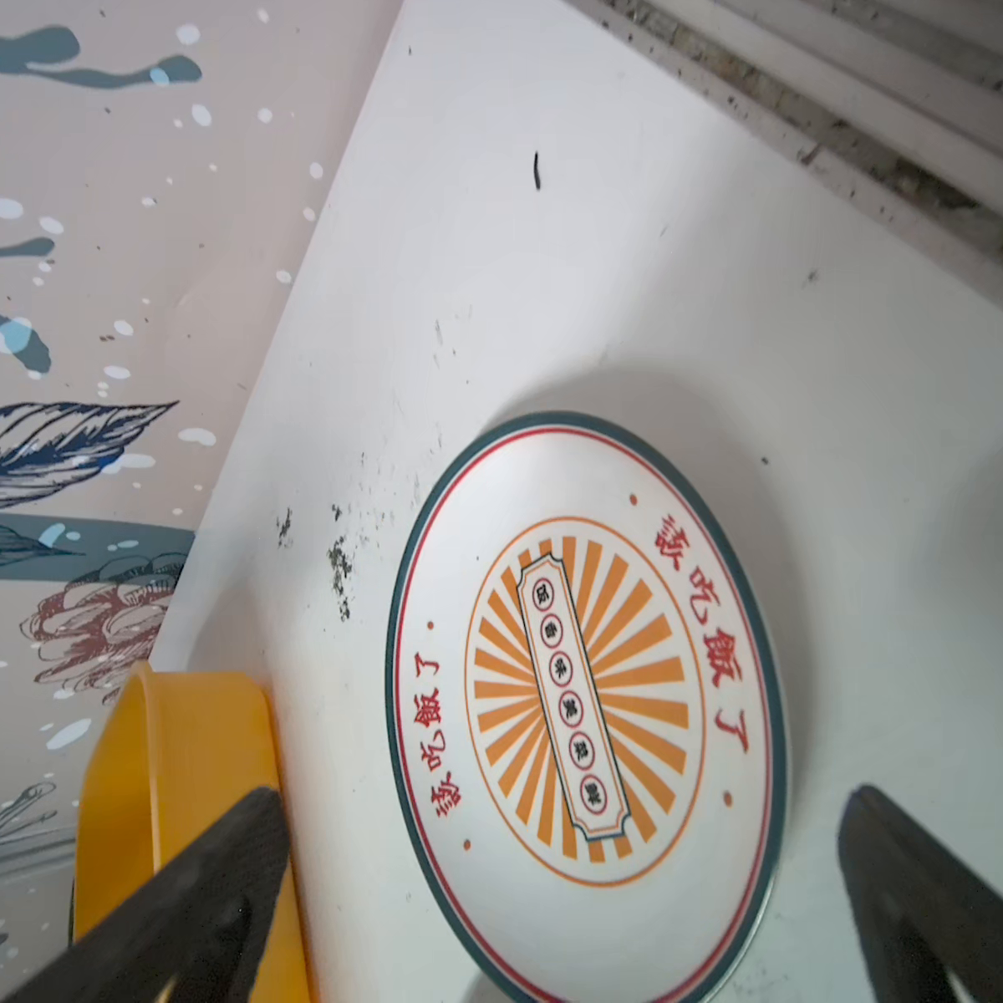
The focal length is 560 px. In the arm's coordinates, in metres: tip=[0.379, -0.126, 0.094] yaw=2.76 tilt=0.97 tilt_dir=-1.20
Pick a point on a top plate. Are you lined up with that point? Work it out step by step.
Top plate: at (586, 715)
Spot straight below the gripper: (753, 749)
Error right in the image ~ -0.065 m
Error up in the image ~ -0.001 m
Image right, in the arm's axes = (cos(yaw), sin(yaw)) = (cos(2.76), sin(2.76)) = (-0.928, 0.372)
Image up, in the arm's axes = (-sin(yaw), cos(yaw)) = (-0.372, -0.928)
Move = error right * image right + error up * image up = -0.065 * (-0.928, 0.372) + (-0.001) * (-0.372, -0.928) = (0.061, -0.023) m
Goal = tip + move = (0.379, -0.126) + (0.061, -0.023) = (0.440, -0.149) m
Distance to move = sqrt(0.061**2 + (-0.023)**2) = 0.065 m
Lined up (within 0.02 m)? 0.065 >= 0.02, so no
